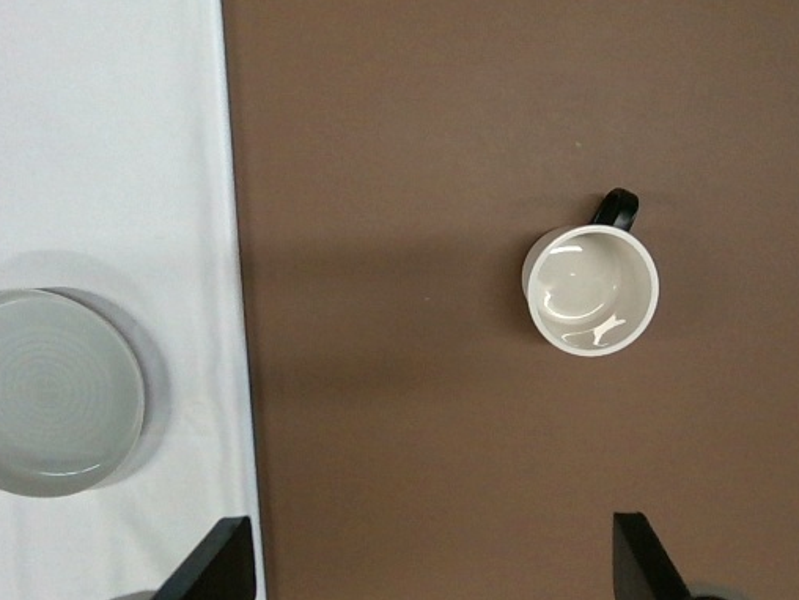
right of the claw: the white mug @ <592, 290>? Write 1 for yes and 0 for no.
1
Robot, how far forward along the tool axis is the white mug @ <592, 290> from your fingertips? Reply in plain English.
Along where the gripper points, the separation between its tips and the white mug @ <592, 290> is 36.1 cm.
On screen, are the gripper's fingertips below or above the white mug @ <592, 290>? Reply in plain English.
In the picture, the gripper's fingertips are below the white mug @ <592, 290>.
